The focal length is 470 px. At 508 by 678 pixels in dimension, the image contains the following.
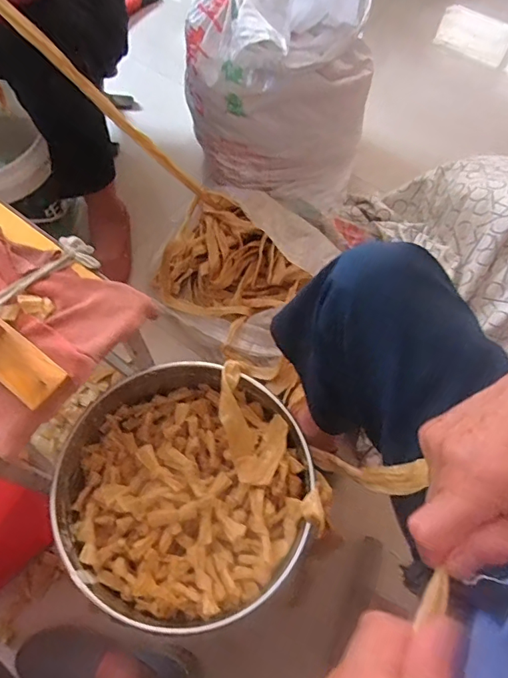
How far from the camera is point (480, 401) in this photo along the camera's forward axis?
29.5 cm

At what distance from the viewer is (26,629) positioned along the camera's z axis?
0.723 meters

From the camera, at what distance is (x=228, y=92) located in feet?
2.708

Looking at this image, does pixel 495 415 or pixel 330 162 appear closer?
pixel 495 415

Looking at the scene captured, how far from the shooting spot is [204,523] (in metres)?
0.534

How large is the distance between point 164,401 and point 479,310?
1.845ft

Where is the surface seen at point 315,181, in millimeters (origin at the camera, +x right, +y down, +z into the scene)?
(125, -323, 983)

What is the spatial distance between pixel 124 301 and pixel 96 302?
2.9 centimetres

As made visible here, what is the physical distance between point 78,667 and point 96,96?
0.847 metres

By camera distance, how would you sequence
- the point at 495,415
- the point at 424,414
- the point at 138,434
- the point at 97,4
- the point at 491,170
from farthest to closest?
the point at 491,170
the point at 97,4
the point at 138,434
the point at 424,414
the point at 495,415

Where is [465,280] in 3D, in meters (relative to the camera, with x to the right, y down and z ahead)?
(0.362, -0.101, 0.827)

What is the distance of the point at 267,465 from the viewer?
0.557 metres

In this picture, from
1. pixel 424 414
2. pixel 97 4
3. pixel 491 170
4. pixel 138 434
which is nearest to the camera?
pixel 424 414

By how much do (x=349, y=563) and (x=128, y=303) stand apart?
0.534m

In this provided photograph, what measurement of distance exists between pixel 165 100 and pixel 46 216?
0.545m

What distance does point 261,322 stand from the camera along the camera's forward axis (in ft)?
2.743

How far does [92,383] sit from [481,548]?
77.1cm

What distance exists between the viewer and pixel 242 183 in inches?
39.80

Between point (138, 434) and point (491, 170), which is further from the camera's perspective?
point (491, 170)

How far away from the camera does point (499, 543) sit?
24.8cm

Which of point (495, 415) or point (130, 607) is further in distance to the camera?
point (130, 607)

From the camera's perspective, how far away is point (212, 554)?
0.520 m

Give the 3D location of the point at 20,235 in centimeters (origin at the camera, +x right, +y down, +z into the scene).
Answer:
(-27.0, -11.9, 53.7)
